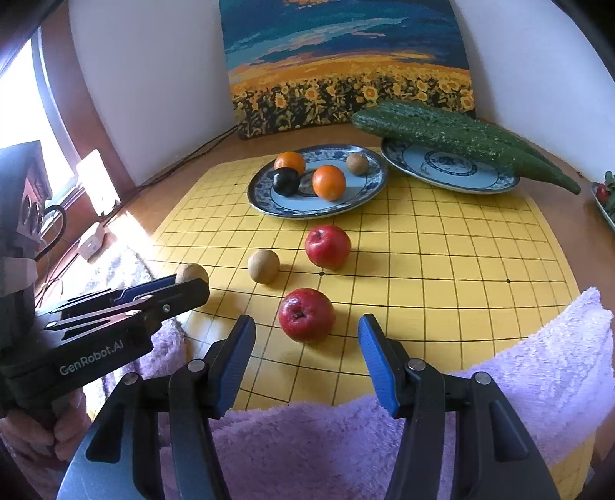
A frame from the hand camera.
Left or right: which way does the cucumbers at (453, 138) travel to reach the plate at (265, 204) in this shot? left
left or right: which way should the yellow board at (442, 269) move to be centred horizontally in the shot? left
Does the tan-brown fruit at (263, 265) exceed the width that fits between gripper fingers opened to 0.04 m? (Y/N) N
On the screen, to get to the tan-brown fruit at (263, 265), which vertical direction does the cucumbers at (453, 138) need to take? down
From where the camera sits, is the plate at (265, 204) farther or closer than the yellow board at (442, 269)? farther
